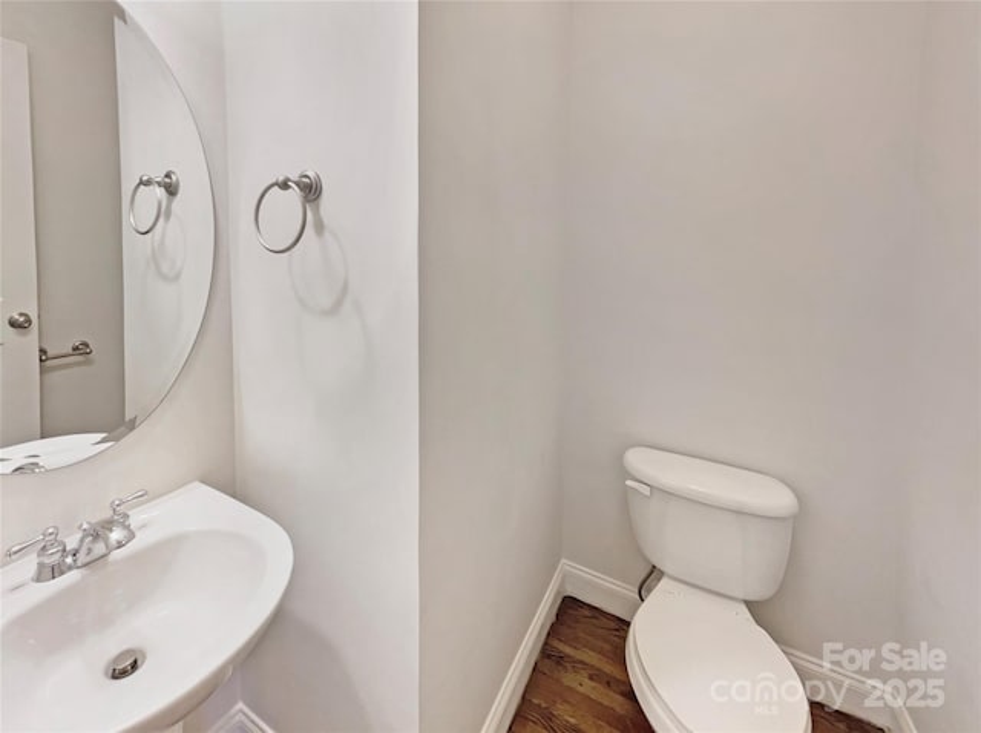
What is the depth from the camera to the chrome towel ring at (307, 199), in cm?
90.2
